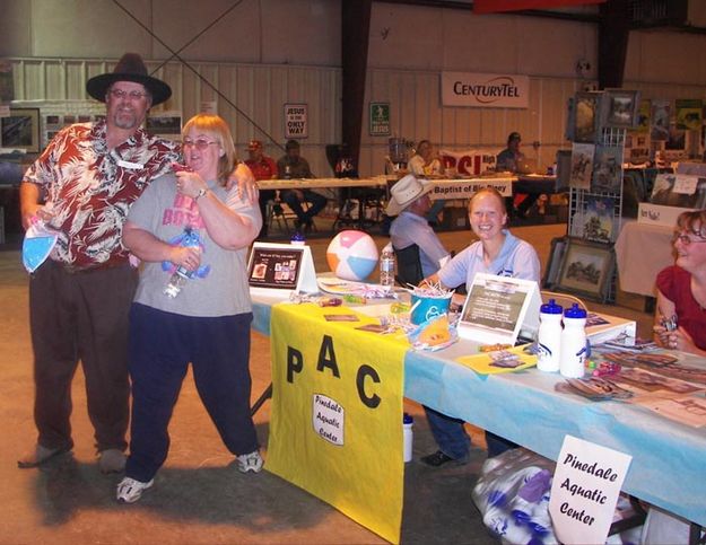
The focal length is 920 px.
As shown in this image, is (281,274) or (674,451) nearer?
(674,451)

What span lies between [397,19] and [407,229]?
1107cm

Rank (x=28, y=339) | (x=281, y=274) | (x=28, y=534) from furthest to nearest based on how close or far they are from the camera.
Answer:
1. (x=28, y=339)
2. (x=281, y=274)
3. (x=28, y=534)

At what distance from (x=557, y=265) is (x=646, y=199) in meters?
0.97

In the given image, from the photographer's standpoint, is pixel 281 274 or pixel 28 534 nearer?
pixel 28 534

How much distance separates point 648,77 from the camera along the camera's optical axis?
18938 millimetres

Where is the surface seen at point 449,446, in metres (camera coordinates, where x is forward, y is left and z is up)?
(3.87, -0.40, -0.73)

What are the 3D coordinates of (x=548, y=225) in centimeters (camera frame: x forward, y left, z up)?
(1366, -290, 70)

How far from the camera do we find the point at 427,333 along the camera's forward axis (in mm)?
3025

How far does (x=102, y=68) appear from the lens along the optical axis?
12891 mm

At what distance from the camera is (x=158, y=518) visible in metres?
3.33

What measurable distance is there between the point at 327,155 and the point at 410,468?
36.0 feet

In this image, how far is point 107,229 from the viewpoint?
3.51m

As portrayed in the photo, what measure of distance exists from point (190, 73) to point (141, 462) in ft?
35.5

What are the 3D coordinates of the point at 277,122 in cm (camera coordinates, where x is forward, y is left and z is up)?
(1445, 119, 236)

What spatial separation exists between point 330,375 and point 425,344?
0.48 metres

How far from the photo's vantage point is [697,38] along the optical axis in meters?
19.7

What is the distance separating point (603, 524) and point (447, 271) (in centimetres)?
167

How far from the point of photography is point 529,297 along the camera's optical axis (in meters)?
2.99

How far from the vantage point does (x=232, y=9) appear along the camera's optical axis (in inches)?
540

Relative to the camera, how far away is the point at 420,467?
3.83m

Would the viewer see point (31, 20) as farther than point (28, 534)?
Yes

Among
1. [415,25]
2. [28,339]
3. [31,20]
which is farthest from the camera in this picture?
[415,25]
